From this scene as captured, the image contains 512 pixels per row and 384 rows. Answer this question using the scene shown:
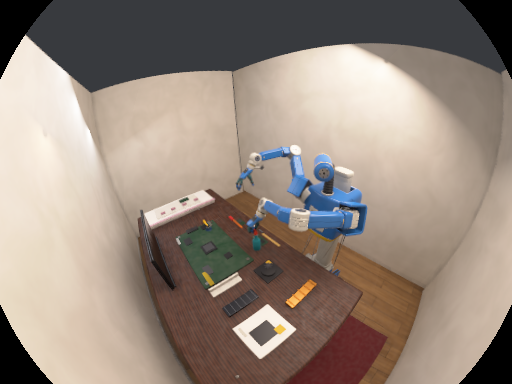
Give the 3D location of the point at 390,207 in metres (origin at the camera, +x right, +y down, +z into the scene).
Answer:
(1.396, 0.161, 1.354)

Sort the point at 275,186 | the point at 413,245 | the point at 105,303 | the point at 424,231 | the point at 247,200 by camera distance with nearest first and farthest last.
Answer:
the point at 105,303 → the point at 424,231 → the point at 413,245 → the point at 275,186 → the point at 247,200

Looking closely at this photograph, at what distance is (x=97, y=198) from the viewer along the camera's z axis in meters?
1.118

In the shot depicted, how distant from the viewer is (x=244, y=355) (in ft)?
1.719

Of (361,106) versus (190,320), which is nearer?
(190,320)

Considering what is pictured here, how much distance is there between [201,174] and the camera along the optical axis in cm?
279.8

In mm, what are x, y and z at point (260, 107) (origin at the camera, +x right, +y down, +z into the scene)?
(68, -1279, 2330)

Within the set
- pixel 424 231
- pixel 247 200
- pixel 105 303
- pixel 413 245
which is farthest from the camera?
pixel 247 200

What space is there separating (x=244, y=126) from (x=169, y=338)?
3177mm

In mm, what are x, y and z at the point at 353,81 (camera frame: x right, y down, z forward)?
(948, -1075, 1197)

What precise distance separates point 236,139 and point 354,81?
2246mm

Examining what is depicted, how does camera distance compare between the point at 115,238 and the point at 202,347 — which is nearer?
the point at 202,347

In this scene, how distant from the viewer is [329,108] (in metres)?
1.539

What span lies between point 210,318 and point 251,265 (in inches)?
17.44

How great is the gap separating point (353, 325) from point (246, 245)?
1329mm

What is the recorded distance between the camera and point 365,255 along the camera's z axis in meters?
1.753

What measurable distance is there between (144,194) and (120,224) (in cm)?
69.6

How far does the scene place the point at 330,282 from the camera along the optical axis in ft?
2.804

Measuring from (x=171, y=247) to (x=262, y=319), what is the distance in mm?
896

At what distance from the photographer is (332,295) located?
774 mm

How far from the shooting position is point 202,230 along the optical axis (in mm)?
1352

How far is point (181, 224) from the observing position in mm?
1455

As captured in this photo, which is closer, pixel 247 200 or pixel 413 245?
pixel 413 245
